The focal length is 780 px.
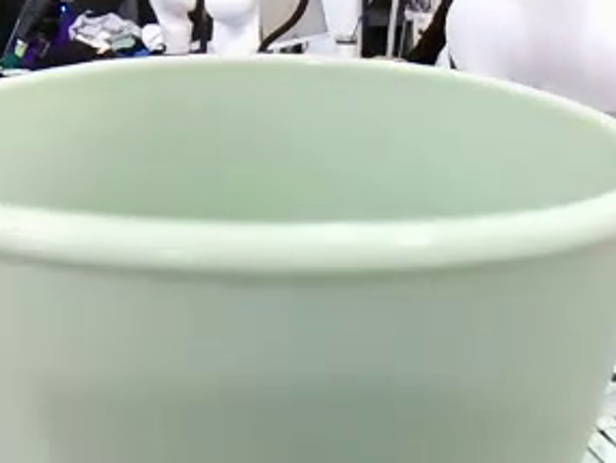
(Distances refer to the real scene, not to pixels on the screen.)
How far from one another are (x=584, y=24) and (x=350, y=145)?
555 millimetres

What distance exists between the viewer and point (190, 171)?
12.1 cm

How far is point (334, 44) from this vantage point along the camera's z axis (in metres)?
2.898

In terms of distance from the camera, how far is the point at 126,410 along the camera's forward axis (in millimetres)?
53

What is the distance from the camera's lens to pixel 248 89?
120 millimetres

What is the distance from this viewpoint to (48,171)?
106 mm

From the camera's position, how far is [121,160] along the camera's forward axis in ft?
0.376

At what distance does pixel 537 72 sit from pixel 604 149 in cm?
61.4

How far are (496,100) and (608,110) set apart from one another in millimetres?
584

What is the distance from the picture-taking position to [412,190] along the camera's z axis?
0.117 metres

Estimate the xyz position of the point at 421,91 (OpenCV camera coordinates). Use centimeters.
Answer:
(1.7, -2.1, 11.4)

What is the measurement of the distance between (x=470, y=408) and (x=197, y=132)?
0.247ft

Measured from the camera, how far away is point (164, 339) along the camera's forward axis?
5.0 cm

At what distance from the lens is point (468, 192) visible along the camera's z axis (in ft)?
0.366

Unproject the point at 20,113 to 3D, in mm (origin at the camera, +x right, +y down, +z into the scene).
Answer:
(-38, -17, 100)

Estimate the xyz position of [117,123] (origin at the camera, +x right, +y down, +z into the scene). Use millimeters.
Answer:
(-28, -16, 113)

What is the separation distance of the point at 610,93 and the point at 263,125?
572 mm
